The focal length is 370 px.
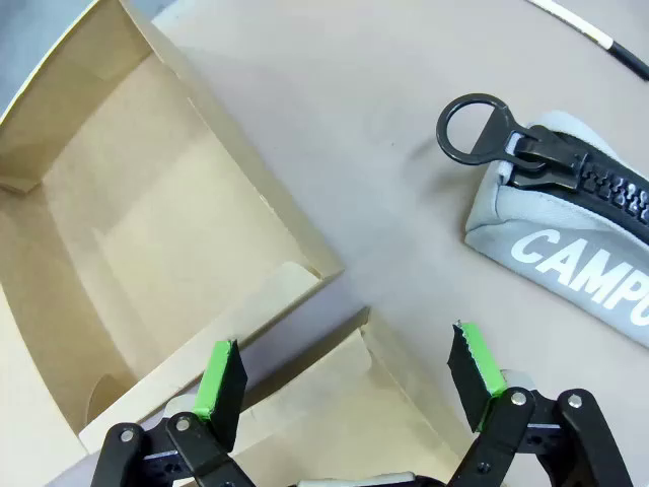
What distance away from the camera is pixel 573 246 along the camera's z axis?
0.597 feet

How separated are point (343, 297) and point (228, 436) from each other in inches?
5.60

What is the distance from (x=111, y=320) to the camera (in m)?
0.26

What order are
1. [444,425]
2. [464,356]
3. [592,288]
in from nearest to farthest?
1. [464,356]
2. [592,288]
3. [444,425]

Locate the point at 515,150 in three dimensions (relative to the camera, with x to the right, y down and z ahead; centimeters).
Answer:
(9.3, -4.8, 15.8)

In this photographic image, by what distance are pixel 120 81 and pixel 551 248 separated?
0.35 m

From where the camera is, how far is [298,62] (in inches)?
10.01

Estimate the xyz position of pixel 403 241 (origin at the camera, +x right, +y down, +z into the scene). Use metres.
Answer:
(0.051, -0.005, 0.238)

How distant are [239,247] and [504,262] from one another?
0.18m

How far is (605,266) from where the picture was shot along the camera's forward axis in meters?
0.18

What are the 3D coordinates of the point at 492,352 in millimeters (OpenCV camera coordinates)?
(113, 70, 225)

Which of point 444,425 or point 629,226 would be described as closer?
point 629,226

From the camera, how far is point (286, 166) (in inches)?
9.86

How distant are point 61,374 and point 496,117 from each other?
0.990ft

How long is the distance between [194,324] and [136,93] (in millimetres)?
197

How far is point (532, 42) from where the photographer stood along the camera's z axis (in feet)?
0.76

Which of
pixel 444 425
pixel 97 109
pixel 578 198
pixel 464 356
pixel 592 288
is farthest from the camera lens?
pixel 97 109

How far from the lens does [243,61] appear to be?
10.24 inches

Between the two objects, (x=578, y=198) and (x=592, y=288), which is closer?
(x=578, y=198)

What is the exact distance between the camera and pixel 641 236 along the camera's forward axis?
0.13 meters

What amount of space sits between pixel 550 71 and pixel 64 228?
43.1 cm

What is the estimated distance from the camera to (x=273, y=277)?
149 millimetres

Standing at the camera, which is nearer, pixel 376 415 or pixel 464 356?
pixel 464 356
